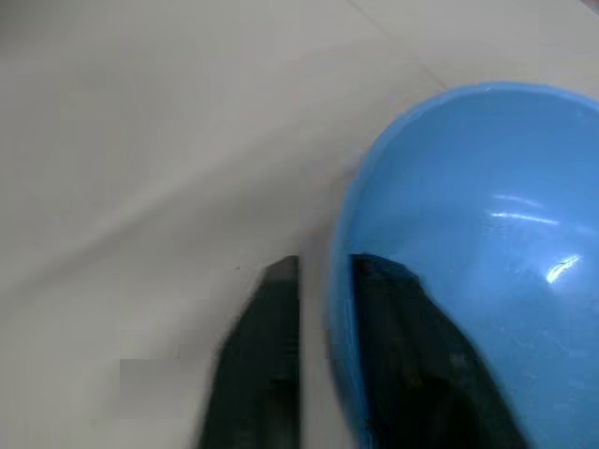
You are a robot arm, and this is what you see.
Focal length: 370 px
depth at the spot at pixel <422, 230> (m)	0.12
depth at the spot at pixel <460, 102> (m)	0.10
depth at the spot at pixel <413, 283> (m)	0.08
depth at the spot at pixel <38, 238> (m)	0.12
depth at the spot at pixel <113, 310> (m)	0.12
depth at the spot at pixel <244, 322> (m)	0.07
